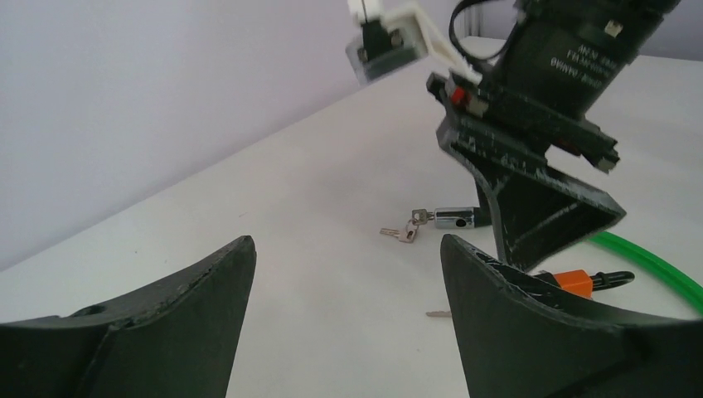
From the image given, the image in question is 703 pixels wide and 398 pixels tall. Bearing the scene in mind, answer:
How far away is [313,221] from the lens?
433mm

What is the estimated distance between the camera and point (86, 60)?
46.0 centimetres

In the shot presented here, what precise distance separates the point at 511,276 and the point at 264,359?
10.52 inches

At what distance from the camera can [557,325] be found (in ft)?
0.215

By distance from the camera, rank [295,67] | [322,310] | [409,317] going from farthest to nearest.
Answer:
[295,67] → [322,310] → [409,317]

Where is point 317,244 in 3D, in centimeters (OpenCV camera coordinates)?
(-4.1, 5.0, 40.2)

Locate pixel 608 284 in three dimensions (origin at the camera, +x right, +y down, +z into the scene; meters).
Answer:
(0.196, 0.066, 0.272)

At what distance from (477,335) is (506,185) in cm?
10.0

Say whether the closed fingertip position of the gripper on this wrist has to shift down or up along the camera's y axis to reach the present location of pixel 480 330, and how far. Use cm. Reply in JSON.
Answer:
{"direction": "down", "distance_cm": 2.1}

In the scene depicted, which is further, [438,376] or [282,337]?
[282,337]

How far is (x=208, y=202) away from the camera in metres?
0.515

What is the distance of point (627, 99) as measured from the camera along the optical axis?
0.487 m

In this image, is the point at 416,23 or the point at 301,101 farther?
the point at 301,101

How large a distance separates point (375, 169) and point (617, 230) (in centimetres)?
27.7

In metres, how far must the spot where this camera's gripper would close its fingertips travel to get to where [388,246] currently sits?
0.232

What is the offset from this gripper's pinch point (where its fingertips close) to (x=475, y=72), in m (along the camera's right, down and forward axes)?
(0.070, -0.088, 0.047)

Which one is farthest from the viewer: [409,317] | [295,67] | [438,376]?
[295,67]

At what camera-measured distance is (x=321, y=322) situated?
32.2 centimetres

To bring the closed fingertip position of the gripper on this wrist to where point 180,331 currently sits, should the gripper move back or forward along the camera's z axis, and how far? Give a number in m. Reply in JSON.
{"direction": "back", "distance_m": 0.065}

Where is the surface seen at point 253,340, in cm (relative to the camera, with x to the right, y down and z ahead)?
(-9.2, 12.8, 32.4)

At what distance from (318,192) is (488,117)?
32.4 cm

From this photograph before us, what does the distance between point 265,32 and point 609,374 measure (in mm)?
627

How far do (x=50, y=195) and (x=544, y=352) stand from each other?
2.080ft

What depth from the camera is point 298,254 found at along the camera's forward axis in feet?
1.297

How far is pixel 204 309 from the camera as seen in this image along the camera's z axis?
97mm

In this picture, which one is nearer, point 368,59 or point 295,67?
point 368,59

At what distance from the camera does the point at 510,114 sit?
17.3cm
